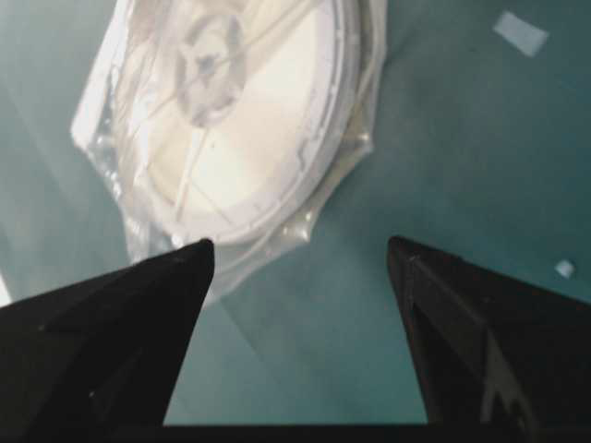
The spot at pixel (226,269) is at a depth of 30 centimeters.
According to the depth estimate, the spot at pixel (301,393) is 27 centimeters from the camera.
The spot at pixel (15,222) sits 48 centimeters from the camera.
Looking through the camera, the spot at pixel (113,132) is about 38 centimeters away.
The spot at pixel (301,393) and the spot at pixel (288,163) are 10 centimeters apart.
